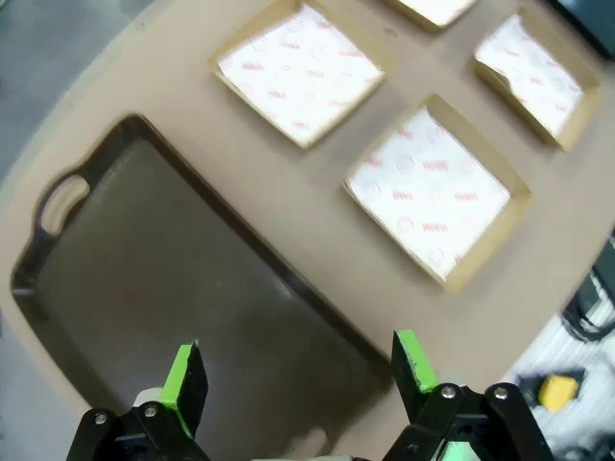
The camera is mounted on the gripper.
For the point at (222,356) and the point at (33,72), which is farther from the camera? The point at (33,72) is further.
Find the distance between the point at (465,98) and the point at (349,254). A rough figure will do. Approximately 21 centimeters.
How far into the scene is the point at (197,207), counting from the camera? A rough figure will do. Roughly 33 centimeters.
Estimate depth: the point at (349,254). A rough figure will do. The depth is 32 centimeters.
The point at (465,98) is how far from the camera? A rough figure will do. Roughly 32 centimeters.
Looking at this photo, what's the depth of the point at (88,363)? A rough figure will do. 33 centimeters or so.
What's the z-distance of the point at (111,179) from the camera? A rough figure will do. Close to 34 centimeters.
